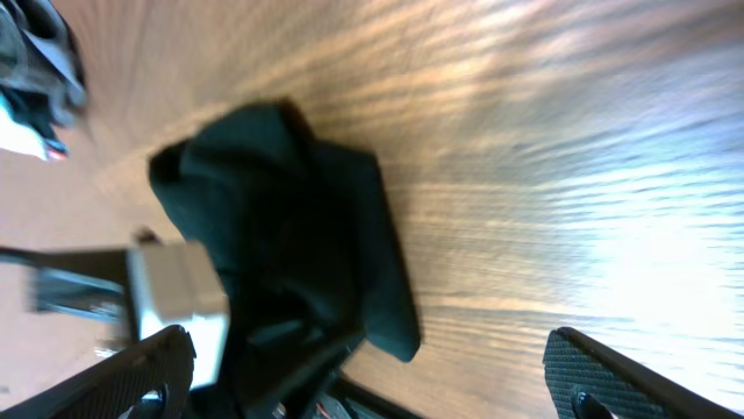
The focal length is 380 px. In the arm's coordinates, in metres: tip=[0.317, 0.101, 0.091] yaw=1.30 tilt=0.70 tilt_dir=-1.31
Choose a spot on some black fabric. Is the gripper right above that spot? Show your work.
Black fabric: at (270, 193)
Going straight down, the gripper lands at: (517, 155)
Offset right in the picture ≈ -0.127 m
Offset up in the picture ≈ -0.063 m
Picture right, in the arm's axes = (cos(yaw), sin(yaw)) = (cos(1.30), sin(1.30)) = (0.267, 0.964)
Picture up, in the arm's axes = (-sin(yaw), cos(yaw)) = (-0.964, 0.267)
Move = offset right × picture right + offset up × picture up = -0.127 × (0.267, 0.964) + (-0.063) × (-0.964, 0.267) = (0.027, -0.139) m
Goal = tip + move = (0.317, 0.101) + (0.027, -0.139) = (0.344, -0.038) m
Distance to move = √(0.027² + (-0.139)²) = 0.142 m
Lined up (within 0.02 m)? 0.142 ≥ 0.02, so no
